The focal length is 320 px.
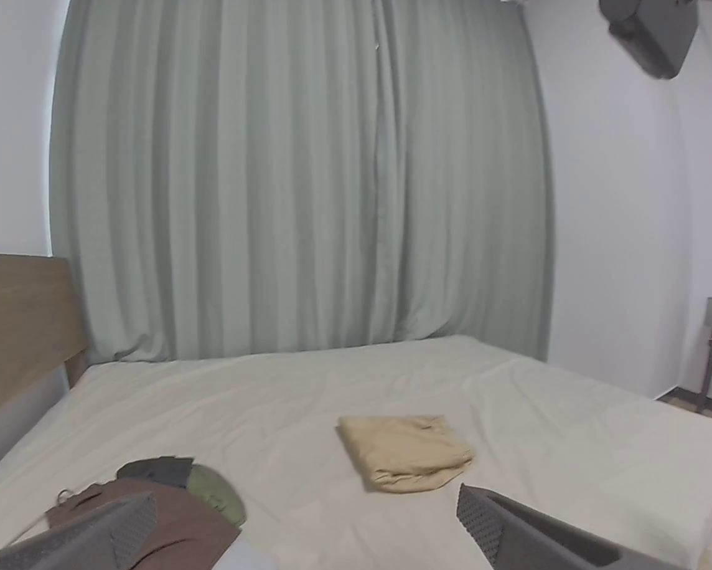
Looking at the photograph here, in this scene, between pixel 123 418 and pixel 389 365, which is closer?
pixel 123 418

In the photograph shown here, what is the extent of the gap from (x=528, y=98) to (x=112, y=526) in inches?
107.19

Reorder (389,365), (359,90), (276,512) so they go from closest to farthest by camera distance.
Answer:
(276,512) < (389,365) < (359,90)

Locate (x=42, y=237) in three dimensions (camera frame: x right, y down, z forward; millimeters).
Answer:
(-1187, -238, 898)

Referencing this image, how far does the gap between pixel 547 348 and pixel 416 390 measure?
1.624 meters

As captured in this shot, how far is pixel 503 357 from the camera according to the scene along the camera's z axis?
147.4 cm

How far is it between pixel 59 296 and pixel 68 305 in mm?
80

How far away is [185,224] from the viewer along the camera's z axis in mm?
1258

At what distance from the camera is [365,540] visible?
0.400 meters

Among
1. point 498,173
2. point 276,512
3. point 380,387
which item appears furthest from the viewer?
point 498,173

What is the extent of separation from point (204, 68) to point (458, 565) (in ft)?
5.968

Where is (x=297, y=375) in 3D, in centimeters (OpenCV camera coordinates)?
(-21.2, 32.9, 114.0)

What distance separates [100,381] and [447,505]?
3.802 feet

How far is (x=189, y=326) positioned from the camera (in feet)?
4.248

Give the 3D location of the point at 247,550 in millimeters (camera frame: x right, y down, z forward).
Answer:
(-135, 354, 327)

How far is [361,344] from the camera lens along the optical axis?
66.42 inches

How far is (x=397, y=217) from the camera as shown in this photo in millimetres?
1645

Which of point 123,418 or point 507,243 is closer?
point 123,418

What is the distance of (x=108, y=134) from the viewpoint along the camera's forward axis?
1.052 metres

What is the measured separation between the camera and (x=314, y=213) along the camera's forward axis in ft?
4.851

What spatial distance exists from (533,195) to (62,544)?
2.440 metres

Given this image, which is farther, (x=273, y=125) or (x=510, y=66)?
(x=510, y=66)

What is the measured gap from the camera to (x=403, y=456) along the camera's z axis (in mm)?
570
